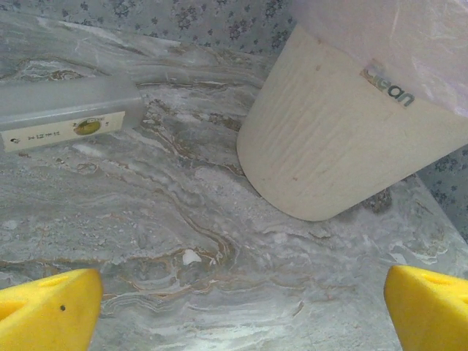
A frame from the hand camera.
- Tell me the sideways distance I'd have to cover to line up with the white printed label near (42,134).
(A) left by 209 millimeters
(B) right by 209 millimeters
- A
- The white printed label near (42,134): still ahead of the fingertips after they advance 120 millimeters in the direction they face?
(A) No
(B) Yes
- B
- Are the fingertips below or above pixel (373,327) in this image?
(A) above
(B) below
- A
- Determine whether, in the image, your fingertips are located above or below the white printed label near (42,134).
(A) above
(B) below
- B
